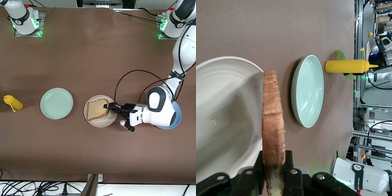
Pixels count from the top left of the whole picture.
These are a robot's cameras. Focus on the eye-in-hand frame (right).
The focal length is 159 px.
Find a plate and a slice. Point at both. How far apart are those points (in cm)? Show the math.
Plate: at (198, 135), depth ≈ 18.7 cm
Slice: at (273, 130), depth ≈ 12.4 cm
Offset across the image ≈ 9.6 cm
Depth offset = 18.7 − 12.4 = 6.3 cm
Total distance = √(offset across the image² + depth offset²) = √(9.6² + 6.3²) = 11.5 cm
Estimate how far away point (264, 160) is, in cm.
12.3
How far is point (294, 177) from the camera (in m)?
0.111
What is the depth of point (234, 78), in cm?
23.5
